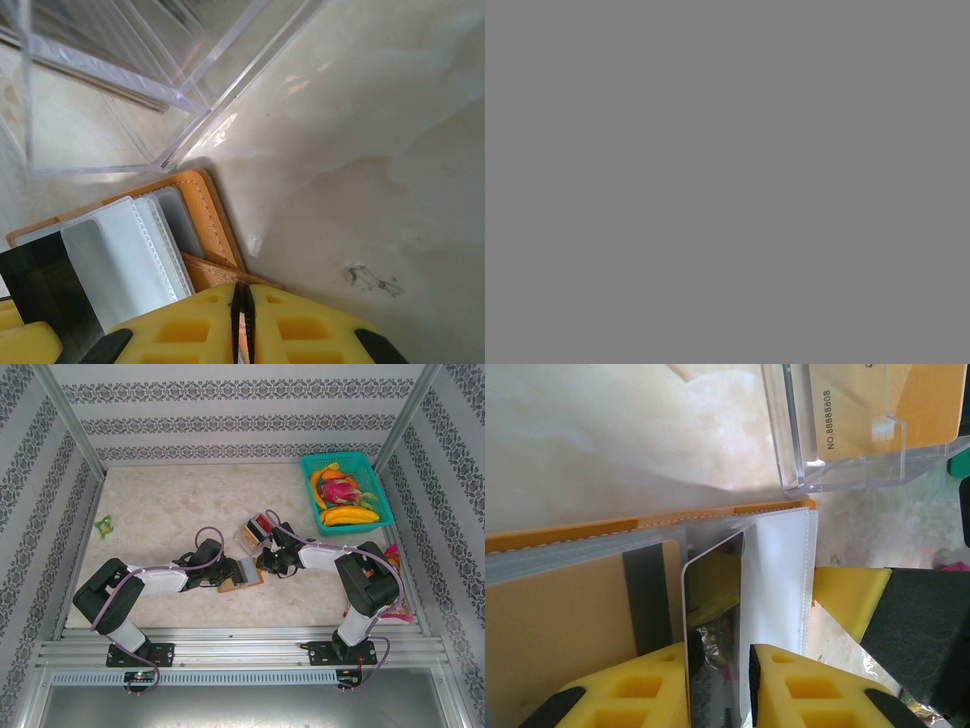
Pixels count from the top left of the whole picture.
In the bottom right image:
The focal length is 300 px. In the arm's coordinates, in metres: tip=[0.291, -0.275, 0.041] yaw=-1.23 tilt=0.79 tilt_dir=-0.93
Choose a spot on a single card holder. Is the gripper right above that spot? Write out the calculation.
Single card holder: at (561, 532)
Spot straight below the gripper: (709, 647)
Error right in the image ≈ -0.035 m
Error up in the image ≈ 0.041 m
Image right, in the arm's axes = (cos(yaw), sin(yaw)) = (cos(-1.23), sin(-1.23)) = (0.334, -0.942)
Image up, in the arm's axes = (-sin(yaw), cos(yaw)) = (0.942, 0.334)
Move = error right * image right + error up * image up = -0.035 * (0.334, -0.942) + 0.041 * (0.942, 0.334) = (0.027, 0.047) m
Goal = tip + move = (0.291, -0.275) + (0.027, 0.047) = (0.318, -0.228) m
Length of the move = sqrt(0.027^2 + 0.047^2) = 0.054 m
Lined up (within 0.02 m)? 0.054 >= 0.02, so no
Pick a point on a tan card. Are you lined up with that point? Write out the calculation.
Tan card: at (561, 629)
Spot straight below the gripper: (709, 647)
Error right in the image ≈ -0.041 m
Error up in the image ≈ 0.020 m
Image right, in the arm's axes = (cos(yaw), sin(yaw)) = (cos(-1.23), sin(-1.23)) = (0.334, -0.942)
Image up, in the arm's axes = (-sin(yaw), cos(yaw)) = (0.942, 0.334)
Move = error right * image right + error up * image up = -0.041 * (0.334, -0.942) + 0.020 * (0.942, 0.334) = (0.005, 0.045) m
Goal = tip + move = (0.291, -0.275) + (0.005, 0.045) = (0.296, -0.230) m
Length of the move = sqrt(0.005^2 + 0.045^2) = 0.045 m
Lined up (within 0.02 m)? 0.045 >= 0.02, so no
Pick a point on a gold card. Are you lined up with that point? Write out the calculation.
Gold card: at (849, 402)
Spot straight below the gripper: (709, 647)
Error right in the image ≈ 0.077 m
Error up in the image ≈ 0.086 m
Image right, in the arm's axes = (cos(yaw), sin(yaw)) = (cos(-1.23), sin(-1.23)) = (0.334, -0.942)
Image up, in the arm's axes = (-sin(yaw), cos(yaw)) = (0.942, 0.334)
Move = error right * image right + error up * image up = 0.077 * (0.334, -0.942) + 0.086 * (0.942, 0.334) = (0.107, -0.044) m
Goal = tip + move = (0.291, -0.275) + (0.107, -0.044) = (0.398, -0.319) m
Length of the move = sqrt(0.107^2 + (-0.044)^2) = 0.116 m
Lined up (within 0.02 m)? 0.116 >= 0.02, so no
